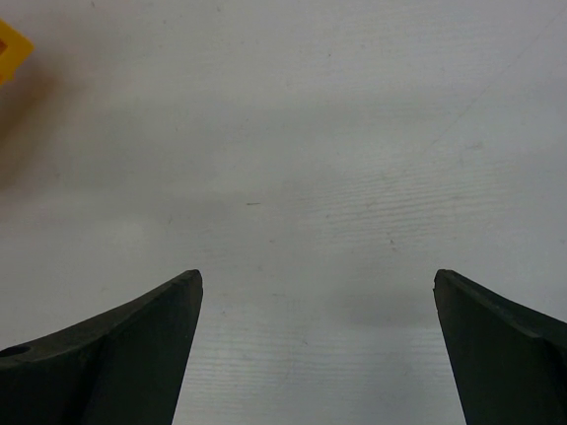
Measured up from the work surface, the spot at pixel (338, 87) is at 0.00 meters.
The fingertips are 0.10 meters off the work surface.
